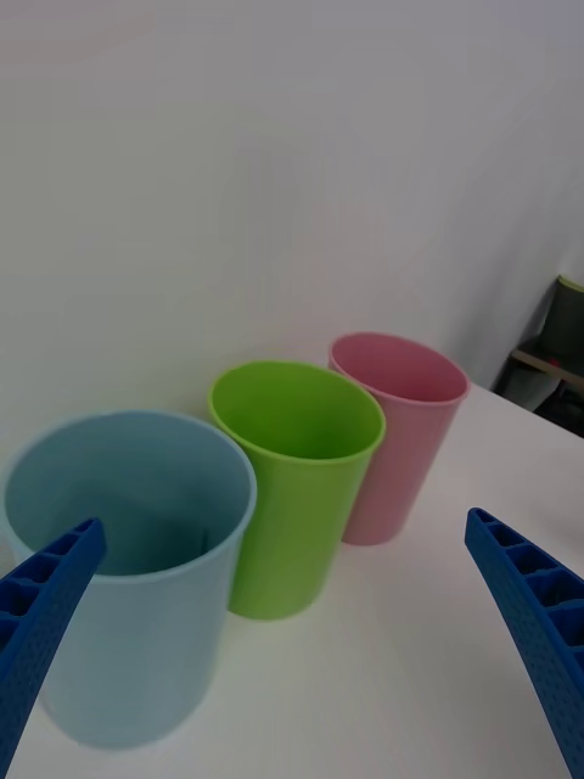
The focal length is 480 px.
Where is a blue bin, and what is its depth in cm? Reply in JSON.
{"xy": [122, 633], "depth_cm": 28.7}
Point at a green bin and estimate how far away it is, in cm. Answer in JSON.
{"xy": [293, 523], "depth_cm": 40.5}
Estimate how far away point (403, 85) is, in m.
0.587
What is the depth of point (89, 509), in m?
0.415
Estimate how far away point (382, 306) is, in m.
0.782
